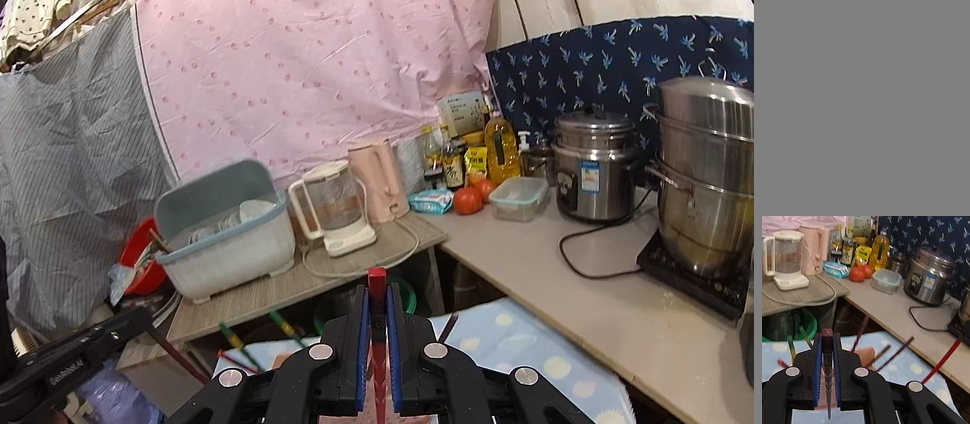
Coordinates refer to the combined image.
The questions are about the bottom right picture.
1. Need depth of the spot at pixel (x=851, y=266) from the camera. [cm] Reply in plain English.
The z-distance from the camera to the spot at pixel (x=851, y=266) is 108.0 centimetres.
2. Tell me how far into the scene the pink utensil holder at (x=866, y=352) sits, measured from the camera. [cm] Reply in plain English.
From where the picture was taken, the pink utensil holder at (x=866, y=352) is about 40.6 centimetres away.
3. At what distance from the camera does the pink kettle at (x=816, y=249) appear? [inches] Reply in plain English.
Seen from the camera, the pink kettle at (x=816, y=249) lies at a depth of 29.5 inches.
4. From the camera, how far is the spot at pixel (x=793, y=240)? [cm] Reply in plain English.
Looking through the camera, the spot at pixel (x=793, y=240) is about 58.3 centimetres away.
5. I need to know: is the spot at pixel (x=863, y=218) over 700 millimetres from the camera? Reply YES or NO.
YES
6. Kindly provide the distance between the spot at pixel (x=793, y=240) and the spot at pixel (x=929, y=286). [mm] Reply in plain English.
distance from the spot at pixel (x=793, y=240) to the spot at pixel (x=929, y=286) is roughly 670 millimetres
